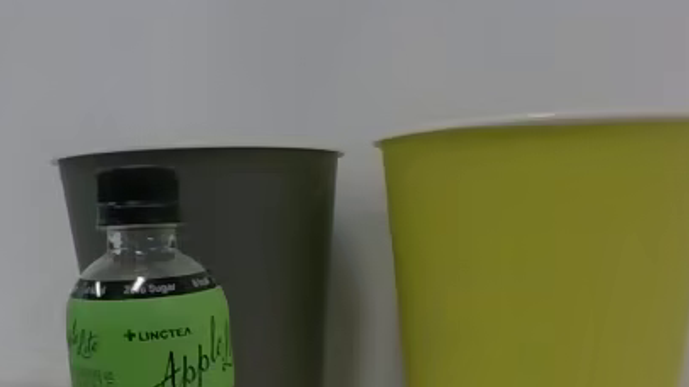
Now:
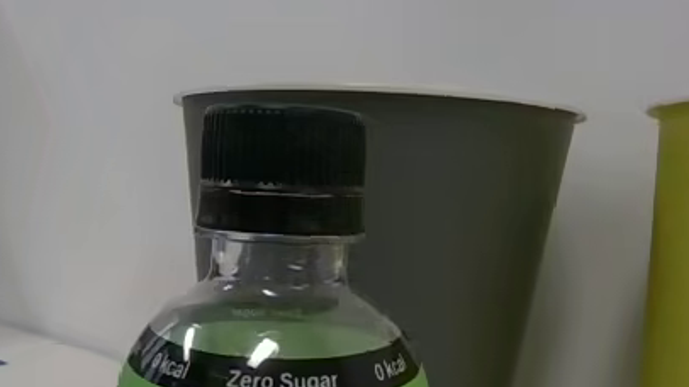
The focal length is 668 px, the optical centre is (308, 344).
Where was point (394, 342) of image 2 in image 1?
[201, 272]
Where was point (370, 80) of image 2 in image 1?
[197, 135]
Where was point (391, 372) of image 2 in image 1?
[201, 283]
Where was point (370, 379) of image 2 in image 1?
[191, 286]
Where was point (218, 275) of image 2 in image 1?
[112, 248]
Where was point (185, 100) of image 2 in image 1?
[61, 162]
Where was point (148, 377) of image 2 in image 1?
[84, 298]
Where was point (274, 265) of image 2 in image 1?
[139, 239]
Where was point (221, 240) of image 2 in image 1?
[111, 231]
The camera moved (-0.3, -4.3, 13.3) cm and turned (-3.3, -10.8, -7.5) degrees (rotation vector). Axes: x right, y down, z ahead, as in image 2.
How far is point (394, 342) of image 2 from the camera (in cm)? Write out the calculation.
In image 1: (201, 272)
Lens distortion: small
Corrected for the turn = (201, 272) rotated by (3.3, 10.8, 7.5) degrees = (340, 229)
Disparity in y = 229 − 342 = -113 px
Pixels from centre = 229 − 344 = -115 px
Depth = (focal length × move down − pixels from centre × move ahead) / disparity = (668 × (-4.3) − (-115) × 13.3) / (-113) = (-2872.4 − (-1529.5)) / (-113) = -1342.9 / (-113) = 11.9 cm
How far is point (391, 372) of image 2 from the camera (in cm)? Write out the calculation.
In image 1: (201, 283)
Lens distortion: small
Corrected for the turn = (201, 283) rotated by (3.3, 10.8, 7.5) degrees = (339, 240)
Disparity in y = 240 − 372 = -132 px
Pixels from centre = 240 − 344 = -104 px
Depth = (focal length × move down − pixels from centre × move ahead) / disparity = (668 × (-4.3) − (-104) × 13.3) / (-132) = (-2872.4 − (-1383.2)) / (-132) = -1489.2 / (-132) = 11.3 cm
